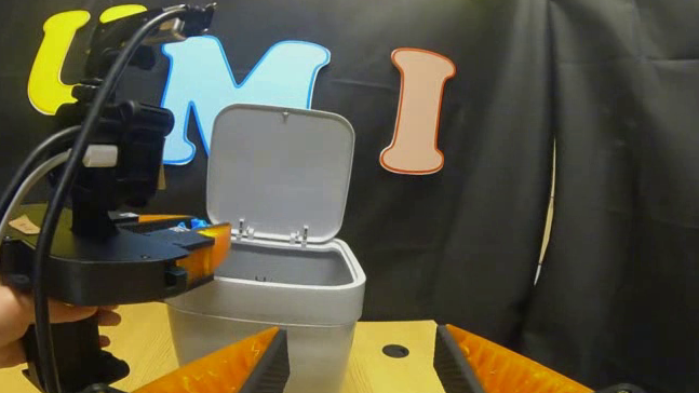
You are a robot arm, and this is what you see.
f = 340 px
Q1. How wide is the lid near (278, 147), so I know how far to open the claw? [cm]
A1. about 19.9 centimetres

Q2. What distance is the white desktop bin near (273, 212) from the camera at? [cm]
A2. about 47.2 centimetres

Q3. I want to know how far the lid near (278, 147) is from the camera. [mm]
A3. about 450 millimetres

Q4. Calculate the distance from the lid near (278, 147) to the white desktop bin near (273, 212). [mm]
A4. about 104 millimetres

